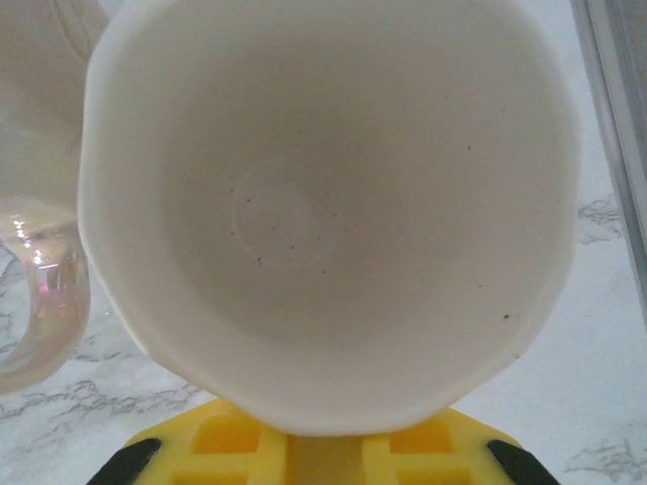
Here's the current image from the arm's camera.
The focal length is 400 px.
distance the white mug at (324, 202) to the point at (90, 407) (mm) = 127
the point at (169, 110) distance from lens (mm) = 74
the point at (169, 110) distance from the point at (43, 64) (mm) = 132
